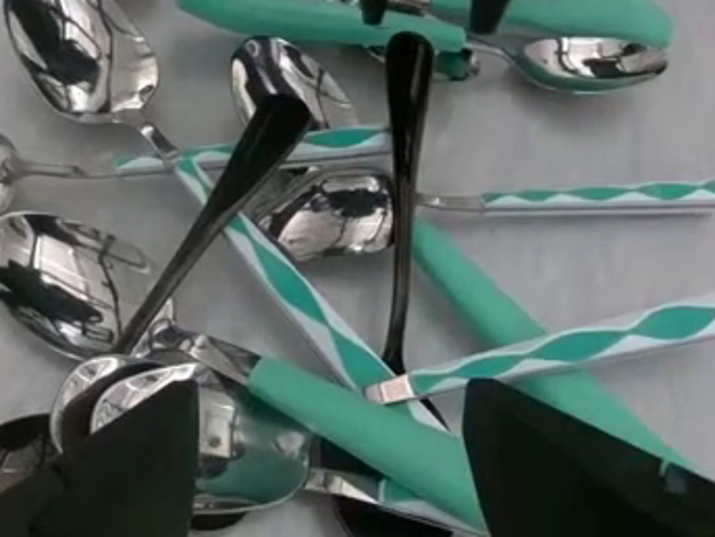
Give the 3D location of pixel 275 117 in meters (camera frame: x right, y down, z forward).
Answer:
(-0.026, -0.047, 0.210)

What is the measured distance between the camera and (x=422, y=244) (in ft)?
0.690

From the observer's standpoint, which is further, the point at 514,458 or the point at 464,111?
the point at 464,111

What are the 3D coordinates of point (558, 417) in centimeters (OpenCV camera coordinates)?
(2.6, 2.0, 9.3)

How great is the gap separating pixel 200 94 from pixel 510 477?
181 mm

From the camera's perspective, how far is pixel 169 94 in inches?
8.99

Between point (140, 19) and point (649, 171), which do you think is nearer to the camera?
point (140, 19)

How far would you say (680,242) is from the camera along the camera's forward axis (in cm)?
25.4

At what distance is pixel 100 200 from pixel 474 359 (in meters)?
0.120

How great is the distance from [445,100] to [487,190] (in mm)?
42

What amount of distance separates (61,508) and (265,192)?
15.7cm

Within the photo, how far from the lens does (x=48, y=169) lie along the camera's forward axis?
19.8 centimetres

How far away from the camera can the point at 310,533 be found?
6.60 inches

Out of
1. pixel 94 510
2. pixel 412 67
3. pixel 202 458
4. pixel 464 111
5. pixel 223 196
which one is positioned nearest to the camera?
pixel 94 510

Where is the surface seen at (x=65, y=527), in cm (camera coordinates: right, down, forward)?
(-2.6, 2.3, 5.7)

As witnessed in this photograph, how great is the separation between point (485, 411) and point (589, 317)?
0.138 m

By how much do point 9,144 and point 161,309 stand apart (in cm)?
7.6

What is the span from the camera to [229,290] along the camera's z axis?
0.196 meters

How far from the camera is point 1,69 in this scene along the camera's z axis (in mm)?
215

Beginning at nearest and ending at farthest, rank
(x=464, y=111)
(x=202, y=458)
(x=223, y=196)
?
(x=202, y=458) < (x=223, y=196) < (x=464, y=111)

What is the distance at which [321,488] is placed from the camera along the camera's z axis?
16.1 cm

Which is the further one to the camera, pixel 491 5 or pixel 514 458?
pixel 491 5

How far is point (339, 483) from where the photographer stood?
6.31 inches
